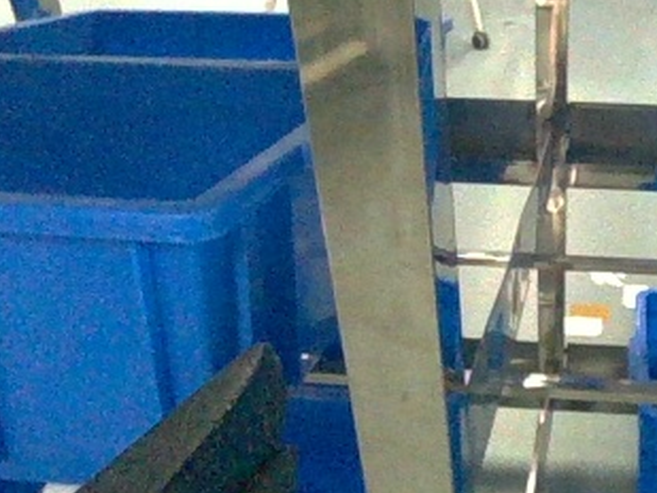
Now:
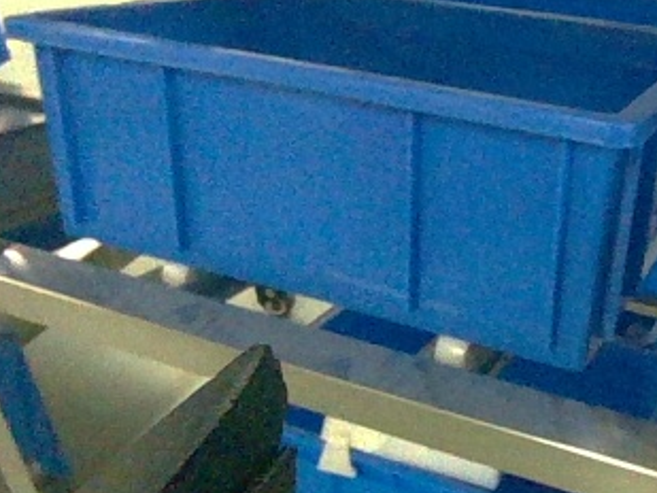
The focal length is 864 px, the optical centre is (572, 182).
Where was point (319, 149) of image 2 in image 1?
out of view
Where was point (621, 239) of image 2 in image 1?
[244, 331]
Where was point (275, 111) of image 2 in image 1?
out of view
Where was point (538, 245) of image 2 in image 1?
[135, 363]
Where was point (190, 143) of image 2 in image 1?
out of view
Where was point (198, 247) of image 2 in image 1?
out of view
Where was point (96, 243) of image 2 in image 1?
out of view
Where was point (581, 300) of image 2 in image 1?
hidden
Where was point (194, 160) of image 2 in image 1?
out of view
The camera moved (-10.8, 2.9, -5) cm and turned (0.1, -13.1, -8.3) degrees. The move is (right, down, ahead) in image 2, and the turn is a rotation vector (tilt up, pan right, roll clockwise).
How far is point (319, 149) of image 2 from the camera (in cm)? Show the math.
In image 1: out of view, so can't triangulate
Estimated depth ≈ 55.6 cm
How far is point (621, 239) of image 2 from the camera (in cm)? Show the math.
In image 1: (244, 331)
Lens distortion: small
Corrected for the turn = (244, 331) rotated by (-0.1, 13.1, 8.3) degrees = (438, 291)
Parallax in x = 438 − 621 = -183 px
Pixels from centre = 438 − 572 = -134 px
Depth = (focal length × move right − pixels from centre × move ahead) ÷ parallax = (864 × (-10.8) − (-134) × (-5)) ÷ (-183) = (-9331.2 − 670) ÷ (-183) = -10001.2 ÷ (-183) = 54.7 cm
